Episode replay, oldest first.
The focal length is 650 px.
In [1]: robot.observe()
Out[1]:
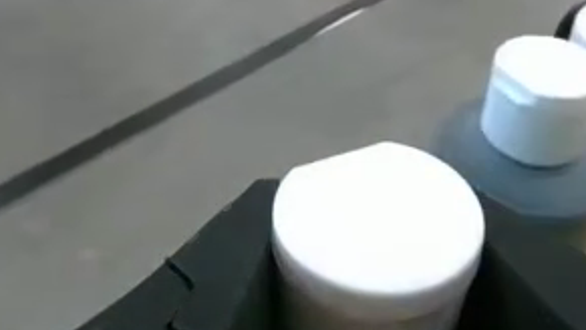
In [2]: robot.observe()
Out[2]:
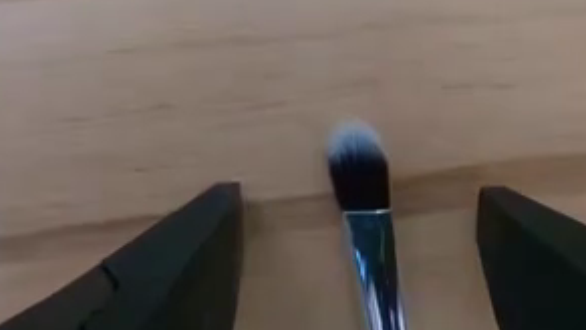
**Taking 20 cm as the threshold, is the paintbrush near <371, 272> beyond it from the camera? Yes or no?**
No

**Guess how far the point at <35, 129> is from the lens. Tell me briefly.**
10 cm or so.

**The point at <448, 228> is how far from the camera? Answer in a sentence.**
Its depth is about 10 cm.

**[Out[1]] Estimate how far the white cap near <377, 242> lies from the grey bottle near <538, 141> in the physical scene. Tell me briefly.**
~10 cm

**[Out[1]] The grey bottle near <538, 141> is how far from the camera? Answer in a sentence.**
Its depth is about 16 cm.

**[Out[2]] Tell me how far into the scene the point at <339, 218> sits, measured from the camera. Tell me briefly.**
10 cm.

